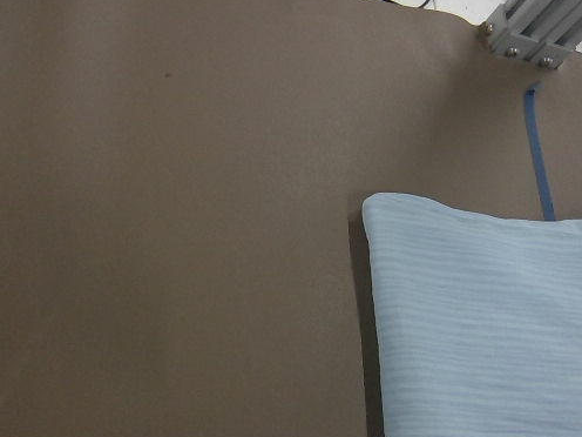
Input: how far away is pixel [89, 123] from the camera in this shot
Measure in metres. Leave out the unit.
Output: 0.309
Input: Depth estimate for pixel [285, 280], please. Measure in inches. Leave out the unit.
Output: 12.1
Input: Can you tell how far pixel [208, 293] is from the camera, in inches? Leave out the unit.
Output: 11.4
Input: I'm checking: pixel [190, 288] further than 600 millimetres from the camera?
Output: No.
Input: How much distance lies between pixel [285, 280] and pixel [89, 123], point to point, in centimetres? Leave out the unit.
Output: 14.3
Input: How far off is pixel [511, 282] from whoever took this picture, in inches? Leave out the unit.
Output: 14.0
